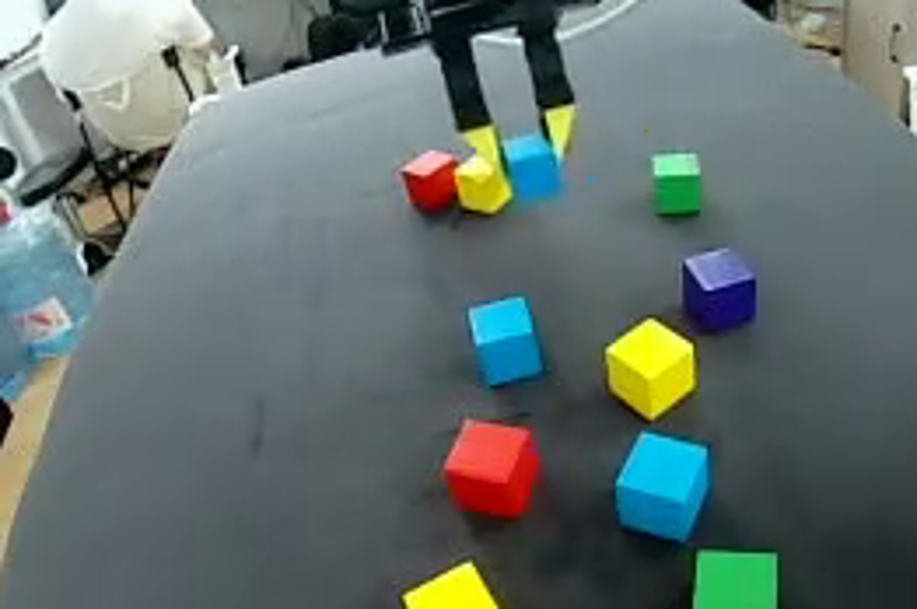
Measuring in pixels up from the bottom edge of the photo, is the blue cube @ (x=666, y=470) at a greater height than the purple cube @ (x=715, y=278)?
no
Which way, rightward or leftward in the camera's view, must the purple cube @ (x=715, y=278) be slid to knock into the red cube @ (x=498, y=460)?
leftward
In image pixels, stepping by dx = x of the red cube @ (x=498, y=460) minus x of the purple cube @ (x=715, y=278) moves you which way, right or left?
left
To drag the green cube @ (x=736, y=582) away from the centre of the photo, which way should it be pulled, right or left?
right
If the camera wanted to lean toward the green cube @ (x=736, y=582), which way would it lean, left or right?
right
